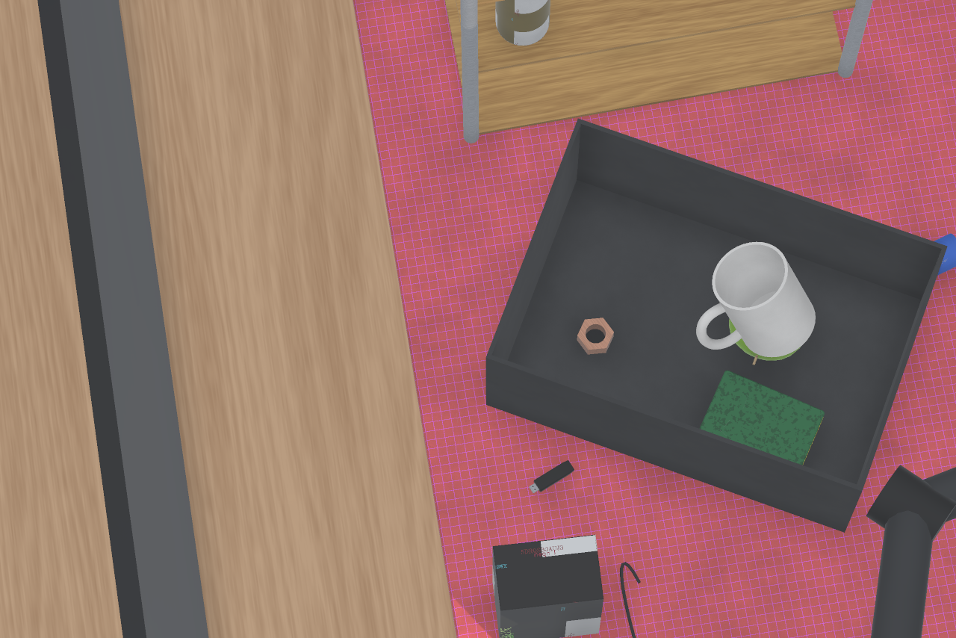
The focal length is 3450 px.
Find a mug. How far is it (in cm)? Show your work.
Position in the image: (759, 302)
Endpoints: (752, 351), (767, 243)
Apparent size = sqrt((767 - 752)^2 + (351 - 243)^2) = 109 px
Actual size ≈ 10.8 cm
Distance = focal length * actual size / apparent size = 3450 * 10.8 / 109 = 341.8 cm
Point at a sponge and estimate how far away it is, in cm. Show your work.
Position in the image: (762, 418)
Endpoints: (712, 399), (813, 441)
Apparent size = sqrt((813 - 712)^2 + (441 - 399)^2) = 109 px
Actual size ≈ 10.8 cm
Distance = focal length * actual size / apparent size = 3450 * 10.8 / 109 = 341.8 cm
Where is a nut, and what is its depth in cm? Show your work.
Position in the image: (598, 326)
Endpoints: (577, 337), (613, 334)
Apparent size = sqrt((613 - 577)^2 + (337 - 334)^2) = 36 px
Actual size ≈ 3.7 cm
Distance = focal length * actual size / apparent size = 3450 * 3.7 / 36 = 354.6 cm
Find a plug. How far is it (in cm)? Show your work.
Position in the image: (552, 477)
Endpoints: (531, 490), (571, 465)
Apparent size = sqrt((571 - 531)^2 + (490 - 465)^2) = 47 px
Actual size ≈ 4.7 cm
Distance = focal length * actual size / apparent size = 3450 * 4.7 / 47 = 345.0 cm
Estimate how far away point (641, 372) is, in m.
3.475
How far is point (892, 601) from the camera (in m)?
3.116
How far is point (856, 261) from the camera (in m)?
3.460
